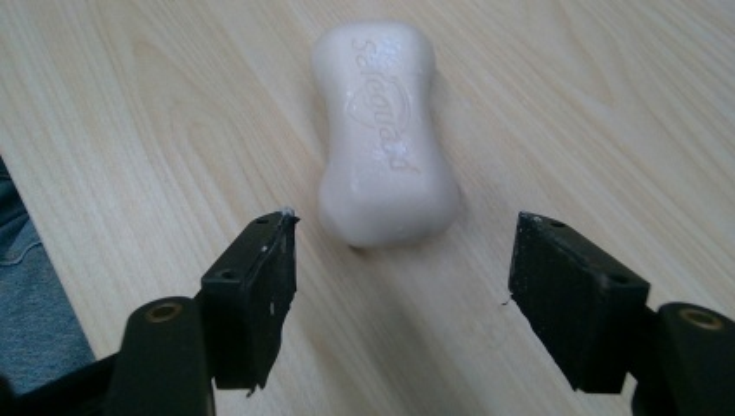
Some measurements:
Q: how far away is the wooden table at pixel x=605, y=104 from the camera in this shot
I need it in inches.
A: The wooden table at pixel x=605, y=104 sits about 7.0 in away.
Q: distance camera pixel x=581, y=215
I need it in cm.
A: Around 16.2 cm.
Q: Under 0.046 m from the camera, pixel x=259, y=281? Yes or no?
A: No
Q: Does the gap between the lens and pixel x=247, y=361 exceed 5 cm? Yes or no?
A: Yes
